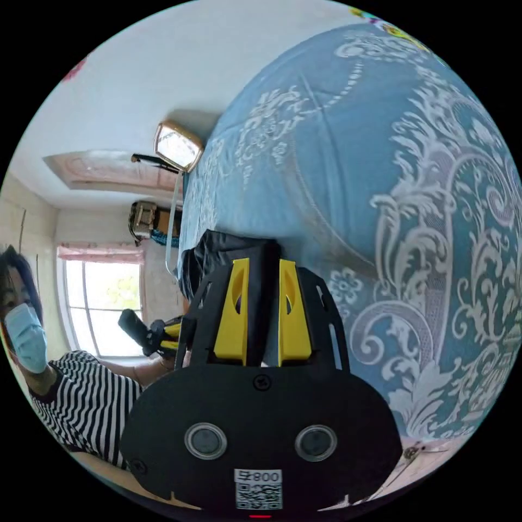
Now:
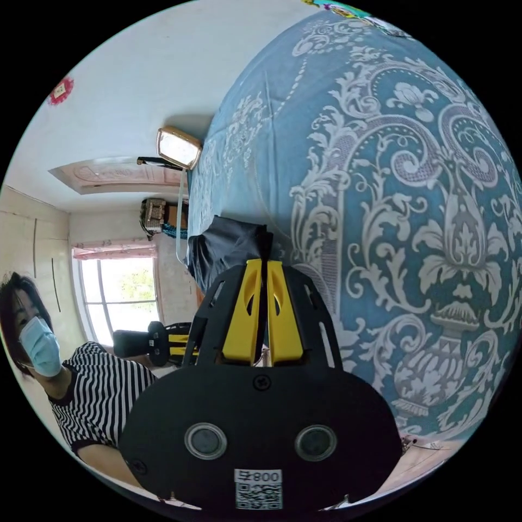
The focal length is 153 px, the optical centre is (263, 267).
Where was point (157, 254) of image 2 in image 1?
[144, 261]
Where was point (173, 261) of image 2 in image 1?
[160, 270]
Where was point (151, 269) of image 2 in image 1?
[138, 276]
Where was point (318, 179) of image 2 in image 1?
[417, 193]
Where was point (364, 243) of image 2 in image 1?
[472, 279]
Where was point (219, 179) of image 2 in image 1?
[229, 180]
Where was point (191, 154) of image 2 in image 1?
[191, 155]
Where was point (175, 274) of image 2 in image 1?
[161, 283]
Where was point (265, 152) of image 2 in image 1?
[314, 146]
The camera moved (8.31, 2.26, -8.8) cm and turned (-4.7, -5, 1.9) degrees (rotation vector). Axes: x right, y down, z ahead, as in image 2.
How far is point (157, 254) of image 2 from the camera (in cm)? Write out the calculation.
Match in image 1: (144, 261)
Lens distortion: too large to triangulate
Depth by eye ≈ 279.0 cm
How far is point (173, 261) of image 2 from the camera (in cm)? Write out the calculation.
Match in image 1: (160, 270)
Lens distortion: too large to triangulate
Depth by eye ≈ 301.4 cm
